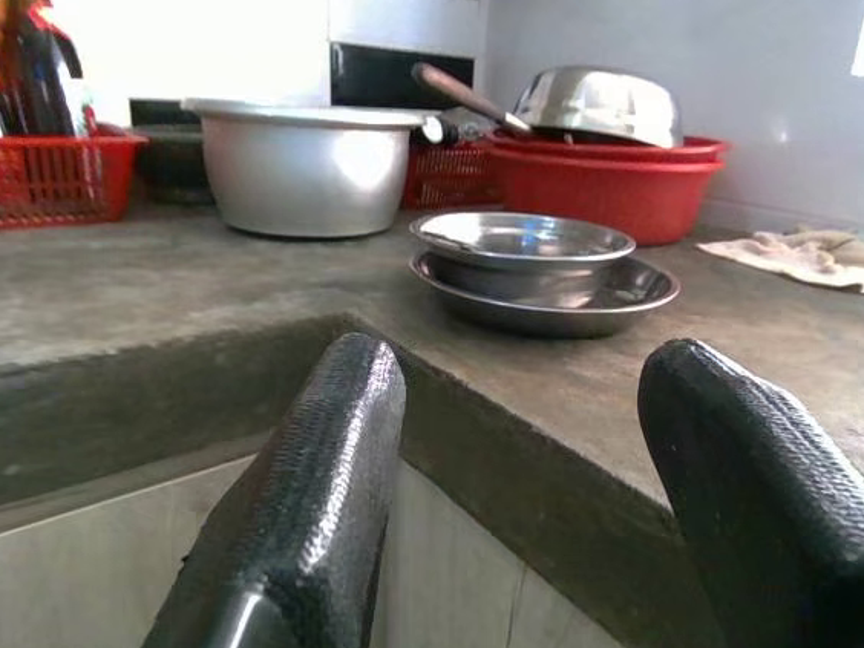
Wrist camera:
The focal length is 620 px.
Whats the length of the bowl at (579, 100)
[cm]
16.9 cm
